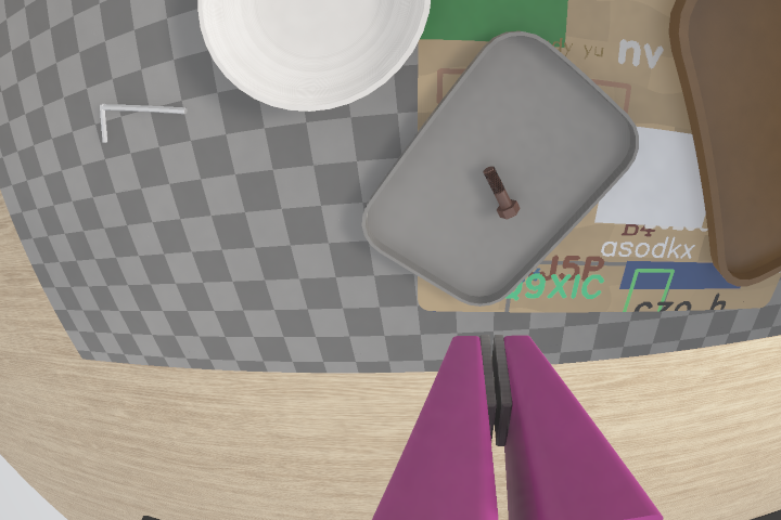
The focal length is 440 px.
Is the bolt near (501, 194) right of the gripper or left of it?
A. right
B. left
A
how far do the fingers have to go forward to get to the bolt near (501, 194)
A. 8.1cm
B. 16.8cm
B
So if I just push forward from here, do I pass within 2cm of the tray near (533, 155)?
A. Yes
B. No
B
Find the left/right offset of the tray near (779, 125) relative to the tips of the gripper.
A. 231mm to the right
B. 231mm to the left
A
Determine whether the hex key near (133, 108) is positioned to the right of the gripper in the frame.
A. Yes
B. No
B
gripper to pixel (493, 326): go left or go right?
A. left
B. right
B
